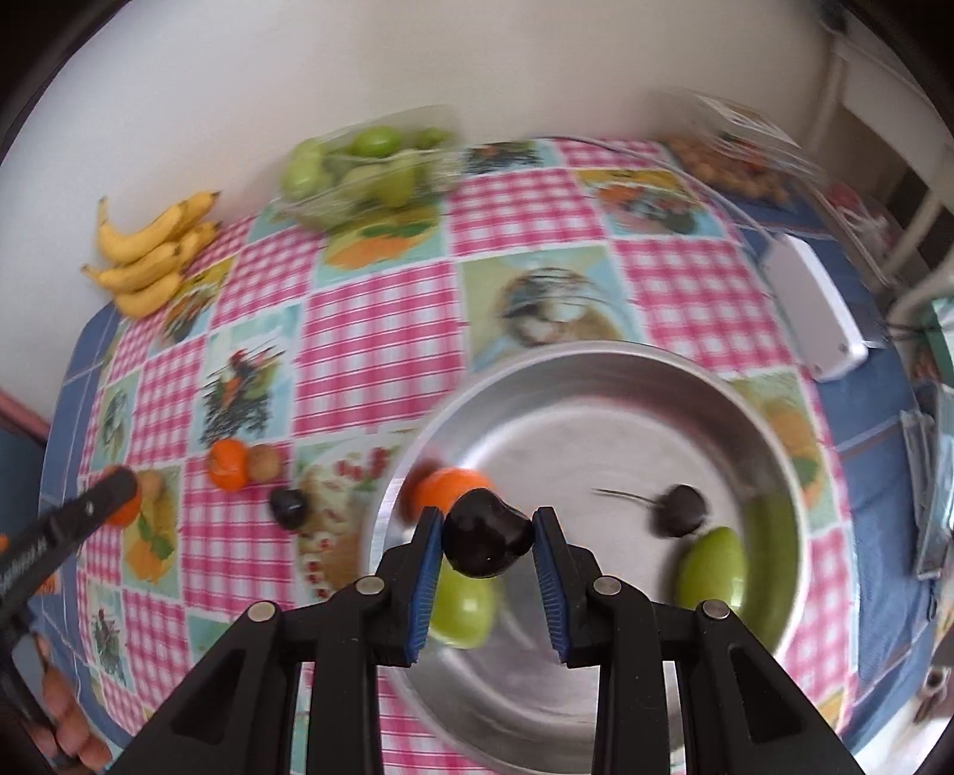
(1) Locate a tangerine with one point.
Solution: (448, 484)
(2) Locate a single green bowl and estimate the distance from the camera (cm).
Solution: I can't tell, because I don't see any single green bowl.
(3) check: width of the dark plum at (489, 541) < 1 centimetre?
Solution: No
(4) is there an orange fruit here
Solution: Yes
